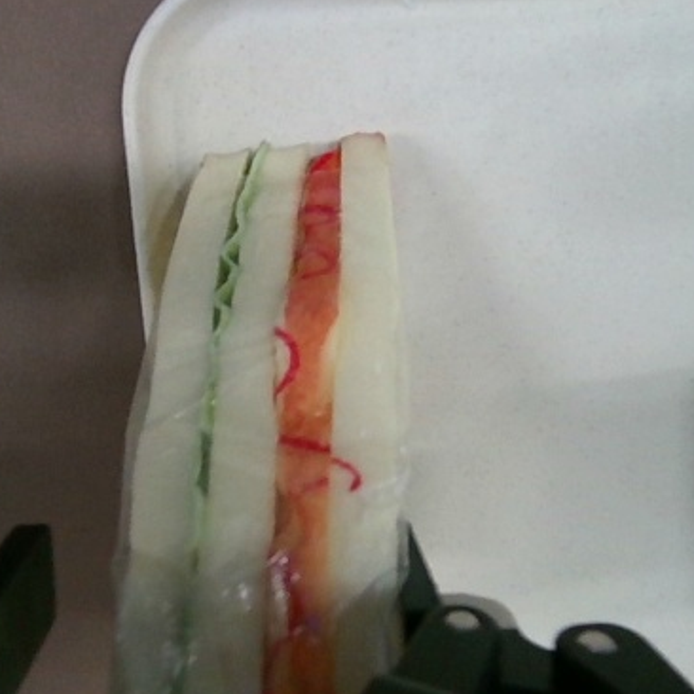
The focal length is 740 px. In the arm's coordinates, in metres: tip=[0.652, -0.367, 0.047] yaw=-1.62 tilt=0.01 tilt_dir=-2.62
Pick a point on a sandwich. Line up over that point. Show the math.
Sandwich: pixel (268, 467)
Where the gripper would land: (256, 540)
Offset right in the picture ≈ 0.004 m
Offset up in the picture ≈ 0.031 m
Picture right, in the arm's axes = (cos(yaw), sin(yaw)) = (cos(-1.62), sin(-1.62)) = (-0.049, -0.999)
Picture up, in the arm's axes = (-sin(yaw), cos(yaw)) = (0.999, -0.049)
Move = offset right × picture right + offset up × picture up = 0.004 × (-0.049, -0.999) + 0.031 × (0.999, -0.049) = (0.031, -0.006) m
Goal = tip + move = (0.652, -0.367) + (0.031, -0.006) = (0.683, -0.373) m
Length of the move = √(0.031² + (-0.006)²) = 0.032 m
Lined up before the move (within 0.02 m)? 0.032 ≥ 0.02, so no
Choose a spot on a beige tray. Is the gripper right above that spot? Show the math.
Beige tray: pixel (609, 126)
Where the gripper would land: (256, 540)
Offset right in the picture ≈ 0.092 m
Offset up in the picture ≈ 0.093 m
Picture right, in the arm's axes = (cos(yaw), sin(yaw)) = (cos(-1.62), sin(-1.62)) = (-0.049, -0.999)
Picture up, in the arm's axes = (-sin(yaw), cos(yaw)) = (0.999, -0.049)
Move = offset right × picture right + offset up × picture up = 0.092 × (-0.049, -0.999) + 0.093 × (0.999, -0.049) = (0.088, -0.096) m
Goal = tip + move = (0.652, -0.367) + (0.088, -0.096) = (0.740, -0.463) m
Length of the move = √(0.088² + (-0.096)²) = 0.130 m
Lined up (within 0.02 m)? 0.130 ≥ 0.02, so no
